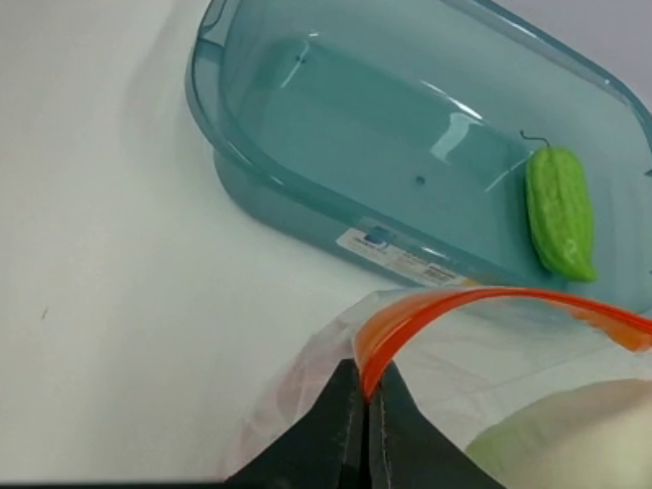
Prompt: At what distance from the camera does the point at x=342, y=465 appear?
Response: About 8.3 centimeters.

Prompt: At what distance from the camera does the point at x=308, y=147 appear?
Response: About 47.8 centimeters.

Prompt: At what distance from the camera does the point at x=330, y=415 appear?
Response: About 10.6 centimeters.

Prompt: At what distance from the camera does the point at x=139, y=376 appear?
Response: About 35.1 centimeters.

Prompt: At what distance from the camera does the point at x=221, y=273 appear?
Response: About 40.1 centimeters.

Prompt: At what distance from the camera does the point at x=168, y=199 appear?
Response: About 41.2 centimeters.

